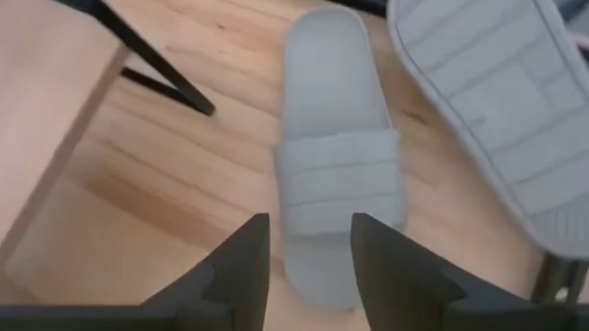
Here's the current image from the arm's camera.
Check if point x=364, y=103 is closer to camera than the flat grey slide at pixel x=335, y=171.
no

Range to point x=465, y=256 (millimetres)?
Close to 301 millimetres.

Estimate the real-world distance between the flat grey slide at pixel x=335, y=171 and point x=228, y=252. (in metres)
I'd say 0.197 metres.

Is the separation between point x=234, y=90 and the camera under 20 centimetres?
no

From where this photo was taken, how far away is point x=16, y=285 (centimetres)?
The depth is 34.5 centimetres.

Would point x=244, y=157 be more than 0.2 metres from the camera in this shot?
yes

